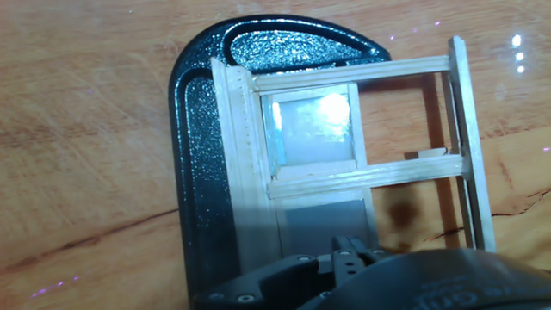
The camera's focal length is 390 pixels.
Query: i need the depth for the black C-clamp at (194, 172)
No need to be exact. Write numbers in words.
Result: two hundred thirty-eight millimetres
Query: Less than 340 millimetres from the camera: is that where point (213, 114) is? Answer yes or no.
Result: yes
Query: Please report the distance between the lens and point (128, 90). No need to be exact. Write numbers in words.
Result: two hundred fifty millimetres
Query: What depth would a depth sensor at the camera report for point (70, 267)? No need to be exact. Write numbers in words.
Result: two hundred forty-six millimetres
Query: Depth estimate for point (50, 174), please. No need to be exact. Write numbers in words.
Result: two hundred forty-five millimetres
Query: How far is point (134, 226) from where the picture was taken? No need to be exact. Write numbers in words.
Result: two hundred forty-nine millimetres
